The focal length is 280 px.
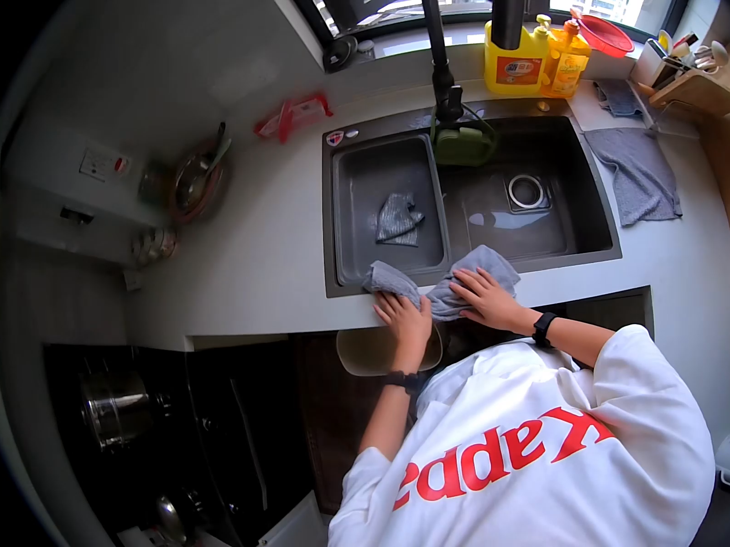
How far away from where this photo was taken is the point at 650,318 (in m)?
0.366

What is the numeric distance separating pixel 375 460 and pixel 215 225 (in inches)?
30.08

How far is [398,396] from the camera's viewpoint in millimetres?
417

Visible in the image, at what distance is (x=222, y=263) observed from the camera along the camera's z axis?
75.1 centimetres

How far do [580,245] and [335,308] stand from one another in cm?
62.0

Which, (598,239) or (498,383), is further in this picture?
(598,239)

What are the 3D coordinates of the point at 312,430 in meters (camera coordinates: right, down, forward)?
(-0.304, 0.849, 1.340)

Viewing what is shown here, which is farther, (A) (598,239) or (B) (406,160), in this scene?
(B) (406,160)

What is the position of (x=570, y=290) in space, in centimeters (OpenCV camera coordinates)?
(40.7, 3.3, 45.2)

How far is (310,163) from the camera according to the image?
0.686m

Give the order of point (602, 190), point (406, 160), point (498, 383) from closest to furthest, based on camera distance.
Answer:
1. point (498, 383)
2. point (602, 190)
3. point (406, 160)

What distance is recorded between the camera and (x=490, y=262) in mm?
505

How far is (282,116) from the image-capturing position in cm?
66.0

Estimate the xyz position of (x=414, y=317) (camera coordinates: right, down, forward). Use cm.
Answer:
(8.8, 8.0, 50.0)

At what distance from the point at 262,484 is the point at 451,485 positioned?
1028 mm

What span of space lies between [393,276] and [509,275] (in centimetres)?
22.8

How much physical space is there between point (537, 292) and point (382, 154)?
522mm

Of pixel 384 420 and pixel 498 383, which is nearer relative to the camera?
pixel 498 383

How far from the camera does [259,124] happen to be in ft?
2.227

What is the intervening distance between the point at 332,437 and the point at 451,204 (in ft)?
4.411

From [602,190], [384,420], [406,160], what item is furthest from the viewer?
[406,160]

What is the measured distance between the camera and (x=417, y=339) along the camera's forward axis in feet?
1.563

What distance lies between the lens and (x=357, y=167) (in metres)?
0.728
